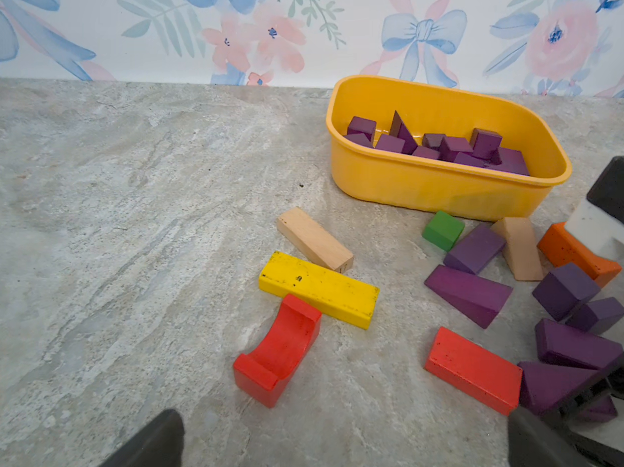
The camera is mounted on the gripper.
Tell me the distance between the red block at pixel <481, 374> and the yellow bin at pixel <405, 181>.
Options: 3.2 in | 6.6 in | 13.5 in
6.6 in
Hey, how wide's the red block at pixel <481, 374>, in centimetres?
3.1 cm
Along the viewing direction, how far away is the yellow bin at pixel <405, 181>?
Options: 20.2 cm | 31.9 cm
31.9 cm
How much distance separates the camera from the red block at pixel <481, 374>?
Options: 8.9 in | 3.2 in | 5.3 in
8.9 in
